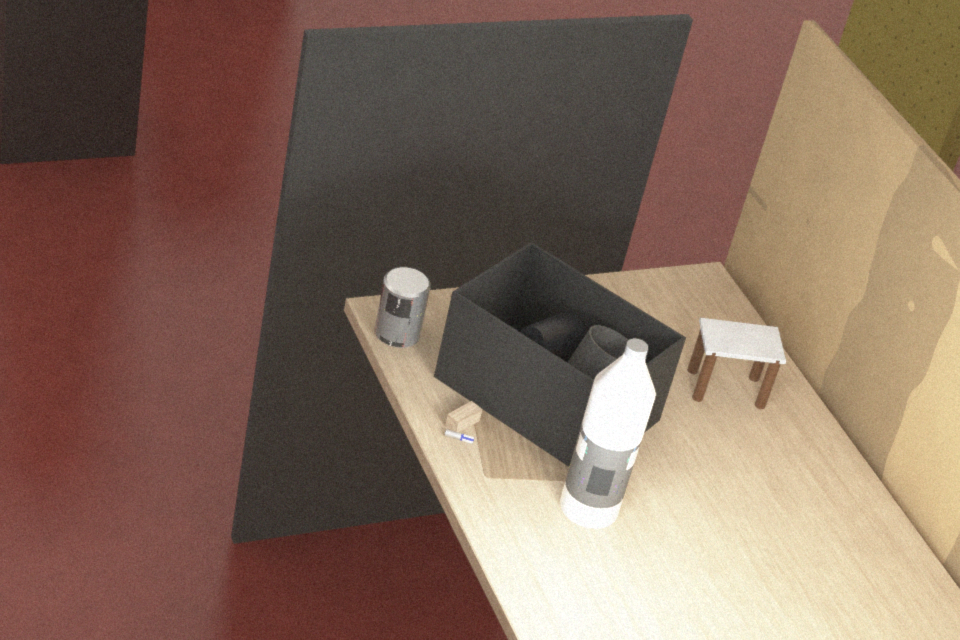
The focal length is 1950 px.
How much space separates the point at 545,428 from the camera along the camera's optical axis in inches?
115.03

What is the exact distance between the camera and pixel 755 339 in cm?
308.5

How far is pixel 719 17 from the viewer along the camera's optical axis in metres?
5.982

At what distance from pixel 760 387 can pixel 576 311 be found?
32.2 centimetres

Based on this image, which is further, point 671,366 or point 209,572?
point 209,572

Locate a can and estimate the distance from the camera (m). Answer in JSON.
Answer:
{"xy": [402, 307], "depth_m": 3.016}

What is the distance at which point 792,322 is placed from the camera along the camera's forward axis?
3259 millimetres

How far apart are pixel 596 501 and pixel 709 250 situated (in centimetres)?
227.5

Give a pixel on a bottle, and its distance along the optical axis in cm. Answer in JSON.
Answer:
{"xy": [609, 439], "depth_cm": 272.6}

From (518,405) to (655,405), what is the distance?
0.218 metres

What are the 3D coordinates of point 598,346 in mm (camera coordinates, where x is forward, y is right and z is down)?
(2907, 177, 40)

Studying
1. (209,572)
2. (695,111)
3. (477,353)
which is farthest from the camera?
(695,111)

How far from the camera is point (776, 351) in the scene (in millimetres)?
3071

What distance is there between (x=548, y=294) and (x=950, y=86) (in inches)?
88.70

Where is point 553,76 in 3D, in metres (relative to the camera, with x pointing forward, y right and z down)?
(3.412, 0.129, -0.426)

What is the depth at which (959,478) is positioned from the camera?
288.0 centimetres

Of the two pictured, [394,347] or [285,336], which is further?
[285,336]

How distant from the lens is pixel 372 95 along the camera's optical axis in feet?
10.802

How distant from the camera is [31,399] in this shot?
4.105m
